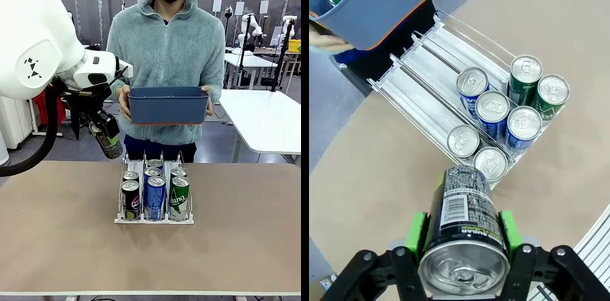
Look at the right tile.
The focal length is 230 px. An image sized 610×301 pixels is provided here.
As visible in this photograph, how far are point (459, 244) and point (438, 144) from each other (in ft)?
1.27

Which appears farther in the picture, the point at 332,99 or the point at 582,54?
the point at 332,99

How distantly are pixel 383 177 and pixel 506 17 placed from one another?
19.40 inches

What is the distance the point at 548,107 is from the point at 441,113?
0.783ft

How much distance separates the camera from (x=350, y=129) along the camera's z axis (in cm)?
52.9

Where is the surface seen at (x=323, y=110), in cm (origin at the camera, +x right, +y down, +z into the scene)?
(-111.7, -33.4, 160.9)

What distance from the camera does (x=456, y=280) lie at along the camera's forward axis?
107mm

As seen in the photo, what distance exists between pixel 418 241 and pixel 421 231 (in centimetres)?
1.1

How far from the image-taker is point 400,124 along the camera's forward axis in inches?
19.88

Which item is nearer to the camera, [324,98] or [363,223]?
[363,223]

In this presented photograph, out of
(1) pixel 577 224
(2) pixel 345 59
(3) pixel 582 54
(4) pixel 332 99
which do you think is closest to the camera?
(1) pixel 577 224

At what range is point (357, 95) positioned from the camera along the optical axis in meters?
1.57

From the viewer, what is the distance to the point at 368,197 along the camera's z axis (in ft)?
1.62

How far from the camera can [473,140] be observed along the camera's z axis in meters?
0.35

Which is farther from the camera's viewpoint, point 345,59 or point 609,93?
point 345,59

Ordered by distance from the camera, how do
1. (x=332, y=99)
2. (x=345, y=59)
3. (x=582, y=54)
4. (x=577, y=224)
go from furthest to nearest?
(x=332, y=99), (x=345, y=59), (x=582, y=54), (x=577, y=224)

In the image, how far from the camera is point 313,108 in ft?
5.36

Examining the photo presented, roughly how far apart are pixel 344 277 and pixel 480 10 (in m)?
0.61

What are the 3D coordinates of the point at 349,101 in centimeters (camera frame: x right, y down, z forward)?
(-84.3, -37.9, 157.6)

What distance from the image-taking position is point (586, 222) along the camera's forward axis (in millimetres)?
407

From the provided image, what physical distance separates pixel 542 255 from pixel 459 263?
0.04 metres

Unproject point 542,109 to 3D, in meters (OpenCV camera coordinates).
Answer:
(0.135, -0.067, 0.348)

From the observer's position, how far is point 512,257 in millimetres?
106
